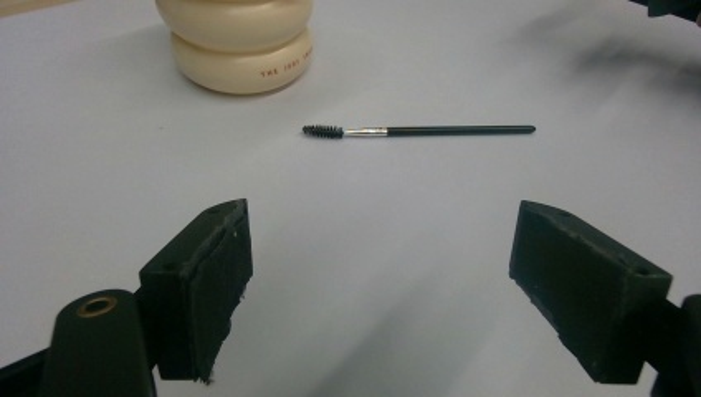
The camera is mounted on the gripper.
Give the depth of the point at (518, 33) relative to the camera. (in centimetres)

37.6 centimetres.

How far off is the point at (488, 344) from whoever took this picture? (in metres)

0.171 metres.

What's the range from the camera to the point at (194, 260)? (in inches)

2.6 inches.

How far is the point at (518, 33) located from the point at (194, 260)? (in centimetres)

41.5 centimetres.

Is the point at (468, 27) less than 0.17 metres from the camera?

No.

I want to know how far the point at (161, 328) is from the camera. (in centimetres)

6.4 centimetres.

